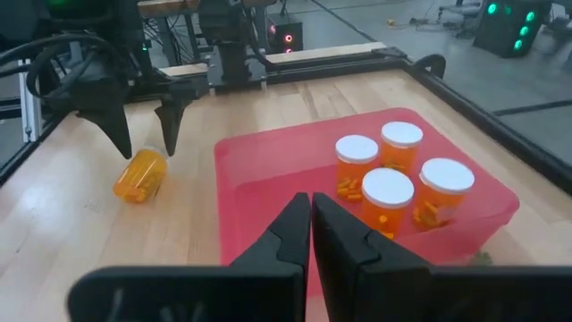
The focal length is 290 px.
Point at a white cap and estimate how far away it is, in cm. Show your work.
Position in the image: (388, 189)
Opposite edges: (362, 188), (413, 188)
Apparent size = 413 - 362 = 51 px
Physical size ≈ 4.7 cm
Distance from the camera = focal length · physical size / apparent size = 290 · 4.7 / 51 = 26.7 cm
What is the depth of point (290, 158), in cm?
37.0
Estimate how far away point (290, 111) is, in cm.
52.1
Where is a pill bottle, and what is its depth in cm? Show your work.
Position in the image: (356, 147)
Opposite edges: (357, 135), (357, 201)
Apparent size = 201 - 135 = 66 px
Physical size ≈ 7.8 cm
Distance from the camera = focal length · physical size / apparent size = 290 · 7.8 / 66 = 34.3 cm
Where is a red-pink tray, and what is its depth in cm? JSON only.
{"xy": [274, 164], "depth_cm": 36.9}
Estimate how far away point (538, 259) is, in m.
0.267
